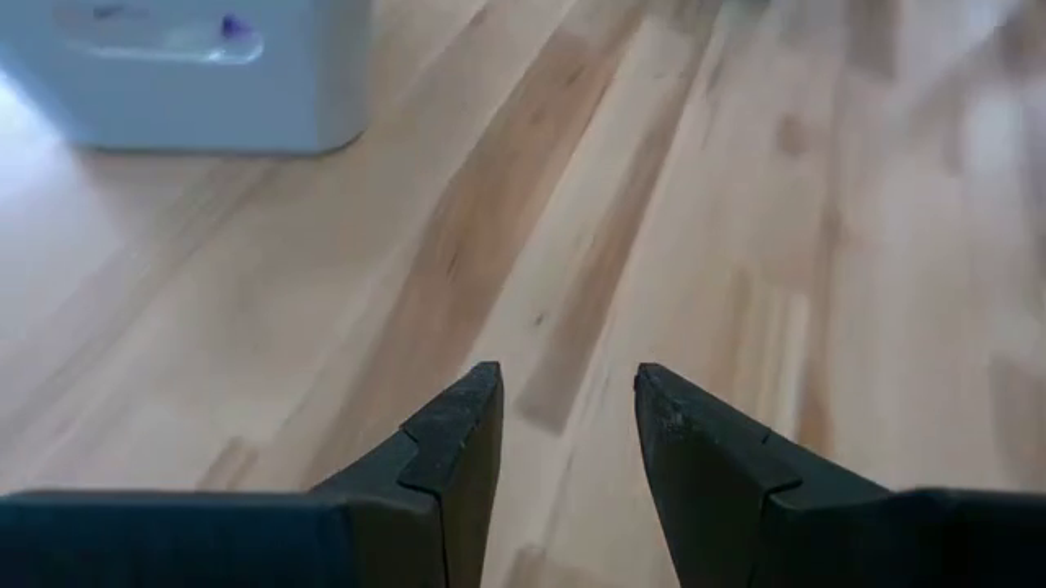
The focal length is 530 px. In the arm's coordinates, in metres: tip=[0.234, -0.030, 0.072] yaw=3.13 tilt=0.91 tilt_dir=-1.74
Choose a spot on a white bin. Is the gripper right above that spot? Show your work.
White bin: at (151, 74)
Going straight down, the gripper lands at: (505, 483)
Error right in the image ≈ -0.139 m
Error up in the image ≈ 0.125 m
Image right, in the arm's axes = (cos(yaw), sin(yaw)) = (cos(3.13), sin(3.13)) = (-1.000, 0.012)
Image up, in the arm's axes = (-sin(yaw), cos(yaw)) = (-0.012, -1.000)
Move = error right × image right + error up × image up = -0.139 × (-1.000, 0.012) + 0.125 × (-0.012, -1.000) = (0.138, -0.127) m
Goal = tip + move = (0.234, -0.030) + (0.138, -0.127) = (0.372, -0.157) m
Length of the move = √(0.138² + (-0.127)²) = 0.188 m
Lined up (within 0.02 m)? 0.188 ≥ 0.02, so no
